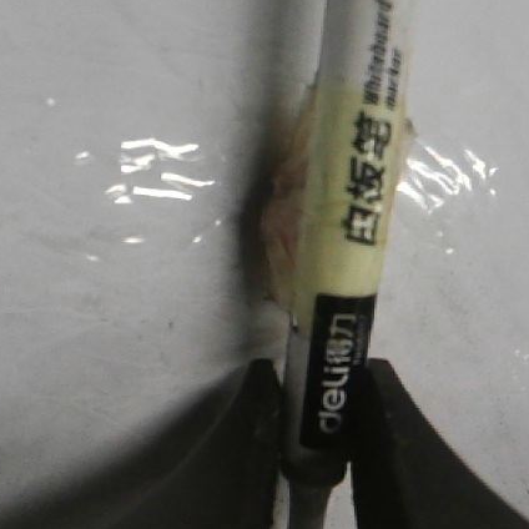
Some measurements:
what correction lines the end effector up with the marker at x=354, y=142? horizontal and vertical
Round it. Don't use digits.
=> right: zero centimetres; up: five centimetres
